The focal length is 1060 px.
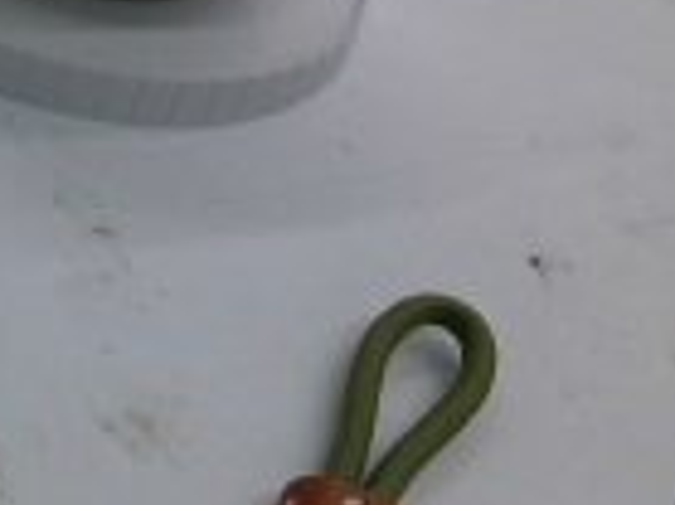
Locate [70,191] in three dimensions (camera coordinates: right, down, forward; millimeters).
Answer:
(-64, -15, 248)

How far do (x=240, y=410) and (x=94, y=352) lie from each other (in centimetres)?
3.2

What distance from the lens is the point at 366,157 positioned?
301 mm

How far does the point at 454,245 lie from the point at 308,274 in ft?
0.152

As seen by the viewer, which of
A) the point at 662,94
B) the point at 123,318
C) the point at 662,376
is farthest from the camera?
the point at 662,94

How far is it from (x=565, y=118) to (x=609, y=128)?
1.5 cm

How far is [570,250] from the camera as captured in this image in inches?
11.90

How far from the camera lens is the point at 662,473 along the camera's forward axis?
252mm

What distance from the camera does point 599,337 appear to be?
0.279 meters

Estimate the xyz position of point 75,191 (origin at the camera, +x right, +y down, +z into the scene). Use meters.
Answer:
(-0.063, -0.015, 0.248)

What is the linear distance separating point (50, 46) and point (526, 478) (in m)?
0.154

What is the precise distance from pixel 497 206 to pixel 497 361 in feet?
0.230

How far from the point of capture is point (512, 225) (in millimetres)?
301

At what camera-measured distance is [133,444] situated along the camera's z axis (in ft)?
0.663

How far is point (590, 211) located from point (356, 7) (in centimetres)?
9.0

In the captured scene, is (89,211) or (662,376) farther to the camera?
(662,376)

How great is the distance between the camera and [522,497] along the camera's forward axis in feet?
0.755

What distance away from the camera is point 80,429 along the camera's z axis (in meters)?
0.199

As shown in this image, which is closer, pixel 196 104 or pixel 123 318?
pixel 123 318

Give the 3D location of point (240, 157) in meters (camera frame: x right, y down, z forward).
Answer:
(-0.026, -0.025, 0.282)

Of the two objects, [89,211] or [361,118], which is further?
[361,118]

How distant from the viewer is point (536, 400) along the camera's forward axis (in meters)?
0.254

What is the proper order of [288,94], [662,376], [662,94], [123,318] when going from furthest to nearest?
[662,94]
[288,94]
[662,376]
[123,318]
